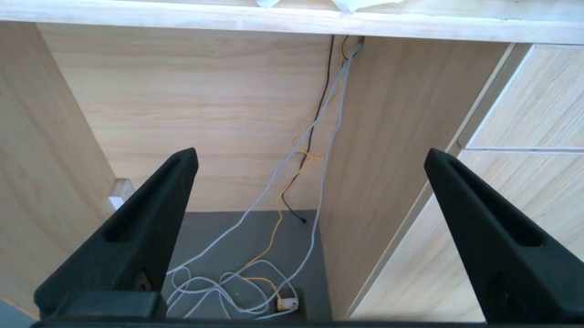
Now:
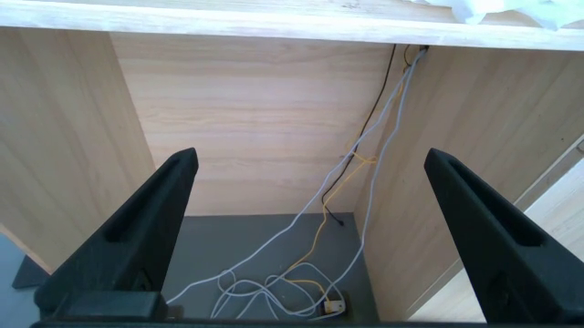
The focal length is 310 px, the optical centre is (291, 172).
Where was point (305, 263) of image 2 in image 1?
[262, 261]
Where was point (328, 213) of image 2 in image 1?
[288, 210]
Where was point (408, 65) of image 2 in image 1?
[345, 58]
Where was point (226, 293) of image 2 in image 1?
[179, 290]
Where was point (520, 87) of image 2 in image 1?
[422, 80]
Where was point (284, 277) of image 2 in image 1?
[239, 274]
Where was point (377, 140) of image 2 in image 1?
[329, 136]
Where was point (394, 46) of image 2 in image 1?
[332, 40]
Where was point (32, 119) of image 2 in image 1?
out of view
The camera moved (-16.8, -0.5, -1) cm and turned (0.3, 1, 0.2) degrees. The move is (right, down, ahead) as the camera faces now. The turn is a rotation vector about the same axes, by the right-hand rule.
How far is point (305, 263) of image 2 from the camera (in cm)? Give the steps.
In image 1: (262, 261)
Lens distortion: small
Without the rotation = (262, 261) rotated by (-0.3, -1, -0.2) degrees = (257, 263)
Parallax in x = 257 - 305 = -48 px
Pixels from centre = 257 - 291 = -34 px
Depth = (focal length × move right - pixels from centre × move ahead) / parallax = (310 × (-16.8) - (-34) × (-1)) / (-48) = (-5208 - 34) / (-48) = -5242 / (-48) = 109.2 cm
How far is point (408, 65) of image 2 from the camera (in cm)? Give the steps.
In image 1: (345, 58)
Lens distortion: small
Without the rotation = (345, 58) rotated by (-0.3, -1, -0.2) degrees = (339, 60)
Parallax in x = 339 - 408 = -69 px
Pixels from centre = 339 - 291 = 48 px
Depth = (focal length × move right - pixels from centre × move ahead) / parallax = (310 × (-16.8) - 48 × (-1)) / (-69) = (-5208 - (-48)) / (-69) = -5160 / (-69) = 74.8 cm
